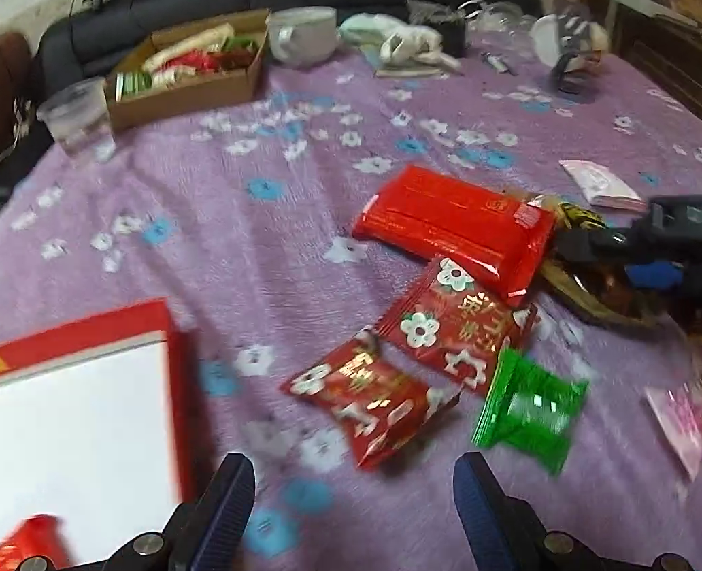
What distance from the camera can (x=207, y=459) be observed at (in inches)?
6.19

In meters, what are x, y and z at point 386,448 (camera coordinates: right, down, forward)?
(0.013, 0.061, 0.150)

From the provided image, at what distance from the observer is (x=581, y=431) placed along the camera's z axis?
165mm

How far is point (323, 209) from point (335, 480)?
6.73 inches

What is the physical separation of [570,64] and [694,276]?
391 millimetres

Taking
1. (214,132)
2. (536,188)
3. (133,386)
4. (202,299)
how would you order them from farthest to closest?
(214,132) → (536,188) → (202,299) → (133,386)

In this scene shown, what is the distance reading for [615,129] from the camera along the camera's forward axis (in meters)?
0.375

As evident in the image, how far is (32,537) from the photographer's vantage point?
4.41 inches

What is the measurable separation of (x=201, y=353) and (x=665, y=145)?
1.627 ft

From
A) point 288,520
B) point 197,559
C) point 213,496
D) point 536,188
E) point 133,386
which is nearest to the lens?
point 197,559

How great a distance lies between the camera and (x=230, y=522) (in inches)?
3.33

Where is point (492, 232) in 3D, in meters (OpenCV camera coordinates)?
(0.074, -0.030, 0.213)

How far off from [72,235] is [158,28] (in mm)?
1254

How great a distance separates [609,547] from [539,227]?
162 millimetres

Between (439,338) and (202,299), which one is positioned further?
(202,299)

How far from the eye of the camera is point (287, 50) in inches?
17.31

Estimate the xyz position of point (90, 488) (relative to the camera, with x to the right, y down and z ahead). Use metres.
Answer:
(-0.118, 0.086, 0.145)

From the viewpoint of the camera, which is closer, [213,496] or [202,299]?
[213,496]

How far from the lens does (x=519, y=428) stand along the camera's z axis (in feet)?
0.517

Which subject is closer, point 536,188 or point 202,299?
point 202,299

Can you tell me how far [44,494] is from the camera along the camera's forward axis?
0.140 m

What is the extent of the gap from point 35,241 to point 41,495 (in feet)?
0.717

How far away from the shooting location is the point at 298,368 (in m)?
0.195
